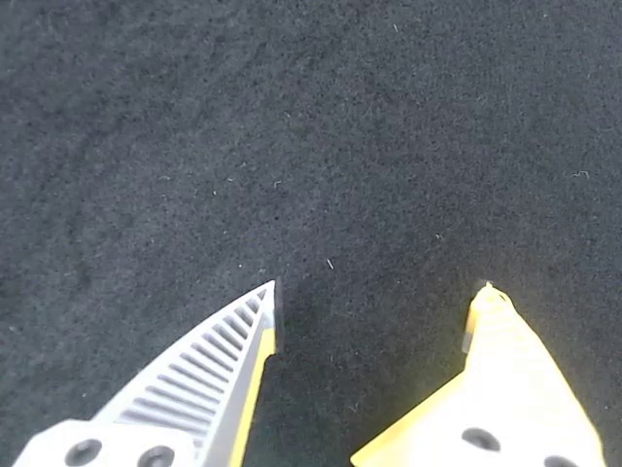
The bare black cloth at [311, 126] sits 16 cm from the camera.
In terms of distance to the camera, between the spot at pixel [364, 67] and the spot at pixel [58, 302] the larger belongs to the spot at pixel [364, 67].
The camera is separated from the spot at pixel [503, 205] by 18 cm.
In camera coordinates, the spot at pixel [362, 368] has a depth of 16 cm.
